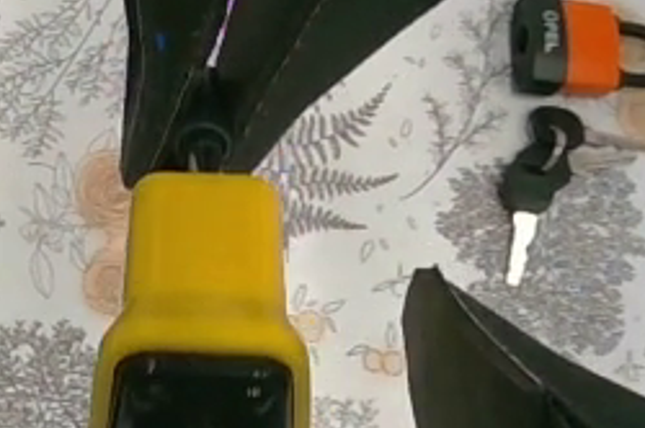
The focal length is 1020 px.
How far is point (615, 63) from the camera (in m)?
0.440
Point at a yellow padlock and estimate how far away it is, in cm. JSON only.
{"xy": [205, 364], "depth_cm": 13.1}
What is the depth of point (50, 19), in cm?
46.3
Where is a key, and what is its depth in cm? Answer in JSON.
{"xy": [537, 171], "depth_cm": 43.3}
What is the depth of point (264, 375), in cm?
13.2
